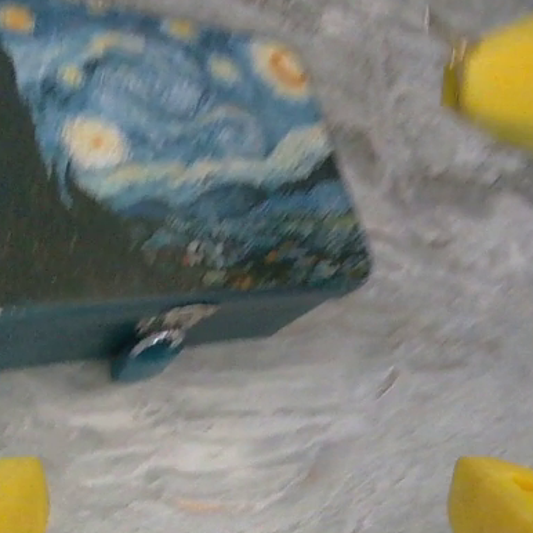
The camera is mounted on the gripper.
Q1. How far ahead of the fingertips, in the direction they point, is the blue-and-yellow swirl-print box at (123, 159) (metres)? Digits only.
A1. 0.123

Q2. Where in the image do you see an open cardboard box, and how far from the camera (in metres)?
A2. Not in view

